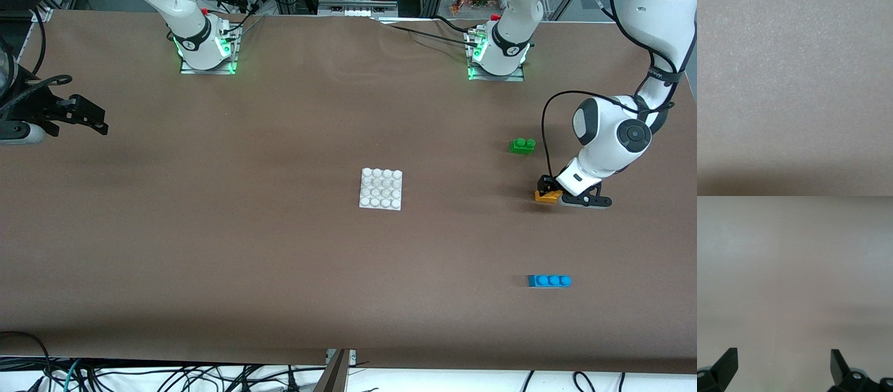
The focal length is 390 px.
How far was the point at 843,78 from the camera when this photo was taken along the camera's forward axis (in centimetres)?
19.1

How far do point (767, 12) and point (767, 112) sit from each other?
1.84 inches

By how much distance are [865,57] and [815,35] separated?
0.03 m

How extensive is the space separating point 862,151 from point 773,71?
5.7cm

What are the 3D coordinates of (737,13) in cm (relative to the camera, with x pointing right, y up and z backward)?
(-2.8, 3.9, -18.8)

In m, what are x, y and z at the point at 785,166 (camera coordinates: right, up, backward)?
(-0.005, -0.033, -0.186)

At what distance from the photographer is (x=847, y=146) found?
0.622ft

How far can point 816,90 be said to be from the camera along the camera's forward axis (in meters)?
0.19

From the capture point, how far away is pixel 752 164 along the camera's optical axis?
0.18 m

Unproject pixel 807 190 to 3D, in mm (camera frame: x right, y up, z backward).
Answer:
(6, -44, -187)

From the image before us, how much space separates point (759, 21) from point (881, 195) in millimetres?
101

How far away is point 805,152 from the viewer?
0.615 feet

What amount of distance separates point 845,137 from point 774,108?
0.04m

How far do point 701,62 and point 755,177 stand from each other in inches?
2.39

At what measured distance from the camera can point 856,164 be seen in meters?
0.19

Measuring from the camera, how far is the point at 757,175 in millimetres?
185

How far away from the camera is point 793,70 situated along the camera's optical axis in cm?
18.9

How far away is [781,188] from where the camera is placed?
18.6 centimetres
